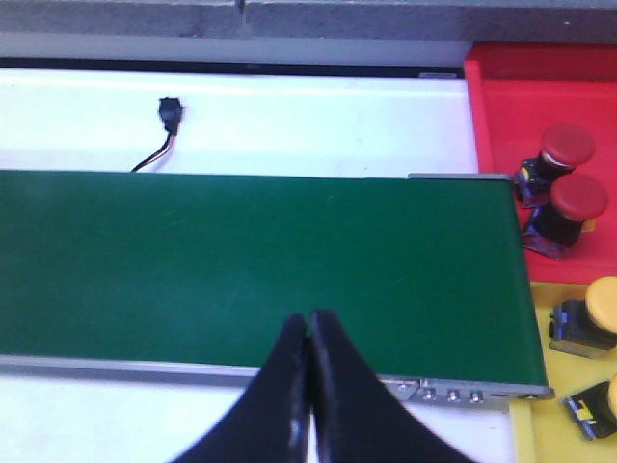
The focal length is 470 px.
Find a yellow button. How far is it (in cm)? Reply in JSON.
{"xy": [601, 298], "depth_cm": 29.7}
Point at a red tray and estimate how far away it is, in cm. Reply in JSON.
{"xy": [527, 87], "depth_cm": 46.9}
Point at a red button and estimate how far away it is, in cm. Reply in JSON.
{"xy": [579, 197], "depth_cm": 32.9}
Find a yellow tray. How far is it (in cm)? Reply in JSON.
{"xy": [547, 438], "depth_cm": 32.3}
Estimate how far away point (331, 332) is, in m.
0.10
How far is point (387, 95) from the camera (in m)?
0.48
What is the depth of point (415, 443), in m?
0.06
